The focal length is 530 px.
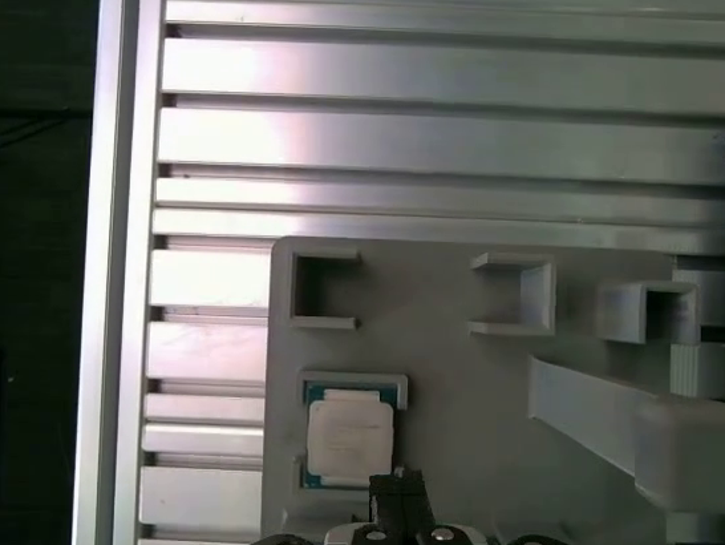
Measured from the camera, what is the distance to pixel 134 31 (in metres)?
0.30

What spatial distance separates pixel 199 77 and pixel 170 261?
0.10m

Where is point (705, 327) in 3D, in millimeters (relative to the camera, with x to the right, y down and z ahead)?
(192, 31, 290)

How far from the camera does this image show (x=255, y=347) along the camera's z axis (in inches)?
11.39

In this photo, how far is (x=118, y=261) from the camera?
0.29 m

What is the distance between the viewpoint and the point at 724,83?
29.6 cm

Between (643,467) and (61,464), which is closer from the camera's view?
(643,467)

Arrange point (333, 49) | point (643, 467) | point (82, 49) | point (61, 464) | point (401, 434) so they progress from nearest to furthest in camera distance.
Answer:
point (643, 467), point (401, 434), point (333, 49), point (61, 464), point (82, 49)

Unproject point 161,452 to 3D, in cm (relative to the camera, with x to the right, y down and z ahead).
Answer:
(-11.2, 10.0, 28.8)

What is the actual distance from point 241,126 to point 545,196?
0.17 meters

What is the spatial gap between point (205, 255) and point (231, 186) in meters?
0.04

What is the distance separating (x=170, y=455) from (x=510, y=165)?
0.25m

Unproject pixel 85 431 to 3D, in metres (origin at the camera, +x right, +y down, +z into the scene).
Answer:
(-0.153, 0.088, 0.287)

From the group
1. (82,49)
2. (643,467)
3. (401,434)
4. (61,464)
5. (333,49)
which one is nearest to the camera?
(643,467)

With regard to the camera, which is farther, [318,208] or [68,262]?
[68,262]

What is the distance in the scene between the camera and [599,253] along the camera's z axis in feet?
0.93

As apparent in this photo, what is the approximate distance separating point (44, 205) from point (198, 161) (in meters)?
1.06

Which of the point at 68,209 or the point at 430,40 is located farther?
the point at 68,209

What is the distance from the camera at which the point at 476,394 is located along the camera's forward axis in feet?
0.92

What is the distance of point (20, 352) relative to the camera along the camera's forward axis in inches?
45.04

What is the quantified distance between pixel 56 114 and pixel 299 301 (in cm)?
107.0

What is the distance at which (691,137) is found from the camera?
294 mm

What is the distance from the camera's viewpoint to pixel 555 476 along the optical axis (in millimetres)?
277
